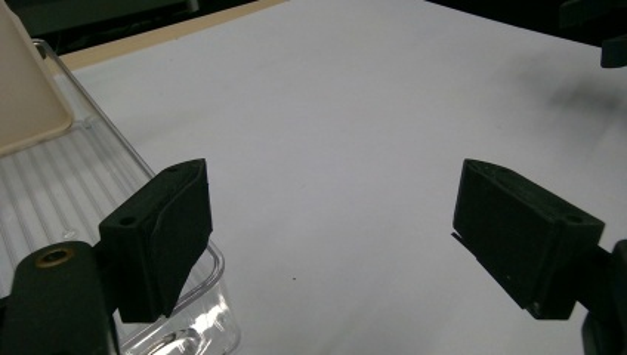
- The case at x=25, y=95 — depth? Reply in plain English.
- I'd estimate 24.6 centimetres.
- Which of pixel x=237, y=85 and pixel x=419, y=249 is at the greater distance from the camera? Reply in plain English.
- It's pixel x=237, y=85.
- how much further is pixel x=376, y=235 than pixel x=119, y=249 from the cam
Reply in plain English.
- Roughly 14.9 centimetres.
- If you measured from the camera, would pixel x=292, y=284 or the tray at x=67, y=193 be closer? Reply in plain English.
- The nearer one is pixel x=292, y=284.
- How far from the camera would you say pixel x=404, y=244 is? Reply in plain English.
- Roughly 21.1 centimetres.
